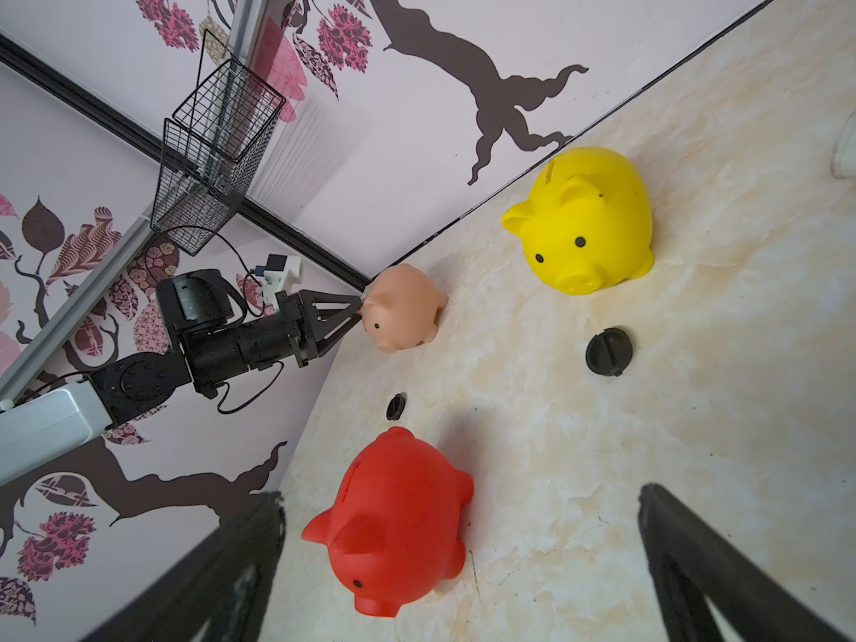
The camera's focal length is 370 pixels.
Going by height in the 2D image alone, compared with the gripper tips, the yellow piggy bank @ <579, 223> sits higher.
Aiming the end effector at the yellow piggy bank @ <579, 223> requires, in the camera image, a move up.
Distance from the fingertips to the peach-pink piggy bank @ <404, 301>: 0.426 m.
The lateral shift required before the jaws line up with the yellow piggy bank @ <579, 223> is 0.085 m right.
